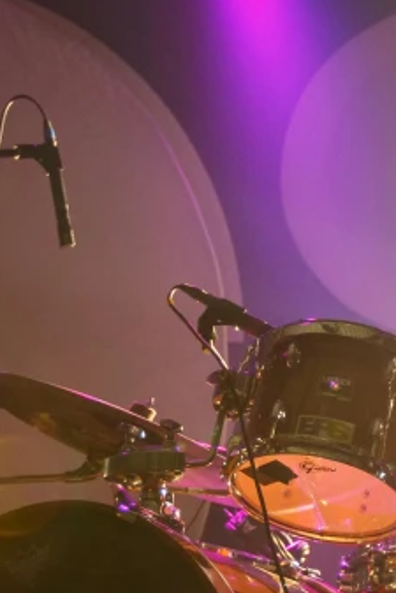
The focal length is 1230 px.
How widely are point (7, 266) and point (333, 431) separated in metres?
2.93

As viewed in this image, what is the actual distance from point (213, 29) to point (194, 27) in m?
0.09

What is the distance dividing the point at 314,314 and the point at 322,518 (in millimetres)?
2126

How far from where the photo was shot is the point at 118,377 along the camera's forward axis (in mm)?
5487

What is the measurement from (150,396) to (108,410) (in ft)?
8.73

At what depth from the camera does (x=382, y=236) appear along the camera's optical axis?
5.60 m

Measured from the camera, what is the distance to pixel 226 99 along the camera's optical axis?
5.90 meters

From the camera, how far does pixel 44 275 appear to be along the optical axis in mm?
5648

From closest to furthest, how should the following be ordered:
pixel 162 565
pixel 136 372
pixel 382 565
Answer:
pixel 162 565, pixel 382 565, pixel 136 372

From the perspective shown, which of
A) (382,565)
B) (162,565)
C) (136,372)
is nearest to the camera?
(162,565)

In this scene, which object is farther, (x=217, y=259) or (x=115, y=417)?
(x=217, y=259)

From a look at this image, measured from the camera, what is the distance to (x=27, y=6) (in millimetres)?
6080

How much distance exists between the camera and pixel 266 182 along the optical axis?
18.8ft

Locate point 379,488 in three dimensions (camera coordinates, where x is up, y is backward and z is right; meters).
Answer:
(-0.50, -3.16, 0.47)

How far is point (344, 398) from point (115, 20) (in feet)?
11.3

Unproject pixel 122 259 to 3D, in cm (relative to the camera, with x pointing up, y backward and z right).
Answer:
(16, -566, -34)

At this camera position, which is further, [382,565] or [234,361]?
[234,361]

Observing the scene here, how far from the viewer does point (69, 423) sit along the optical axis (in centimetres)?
286

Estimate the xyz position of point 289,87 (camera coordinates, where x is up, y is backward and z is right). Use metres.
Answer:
(0.97, -5.88, 0.43)

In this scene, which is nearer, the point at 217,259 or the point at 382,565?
the point at 382,565

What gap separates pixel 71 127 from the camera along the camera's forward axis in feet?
19.2

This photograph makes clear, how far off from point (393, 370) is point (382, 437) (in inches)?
7.1

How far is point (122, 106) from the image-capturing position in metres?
5.90
